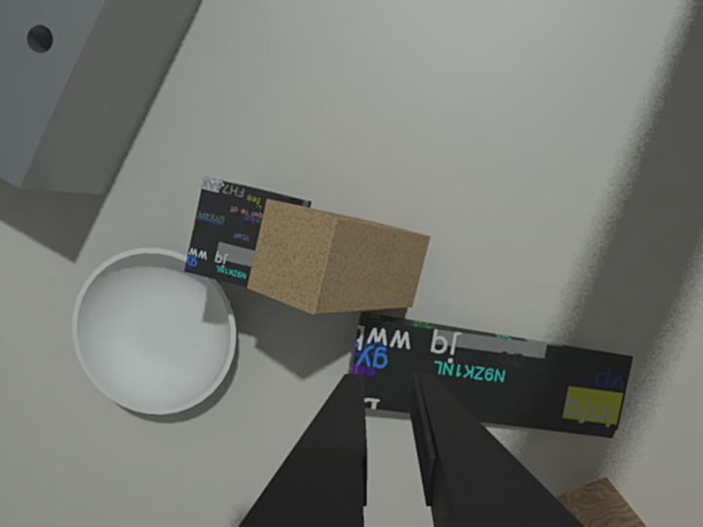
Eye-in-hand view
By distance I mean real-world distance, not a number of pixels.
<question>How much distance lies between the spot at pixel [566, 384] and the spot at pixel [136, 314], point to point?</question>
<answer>10.4 inches</answer>
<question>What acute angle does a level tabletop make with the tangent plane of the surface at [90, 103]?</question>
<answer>90 deg</answer>
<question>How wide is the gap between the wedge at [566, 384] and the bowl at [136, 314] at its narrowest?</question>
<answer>2.7 inches</answer>
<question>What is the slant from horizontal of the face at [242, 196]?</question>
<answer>0 deg</answer>
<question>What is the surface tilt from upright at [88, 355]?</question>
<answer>17 deg</answer>
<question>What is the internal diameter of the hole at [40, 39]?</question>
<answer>0.5 inches</answer>
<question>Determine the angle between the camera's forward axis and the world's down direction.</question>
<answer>7 deg</answer>
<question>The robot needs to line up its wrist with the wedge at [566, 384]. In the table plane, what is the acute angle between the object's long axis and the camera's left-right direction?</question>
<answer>9 deg</answer>
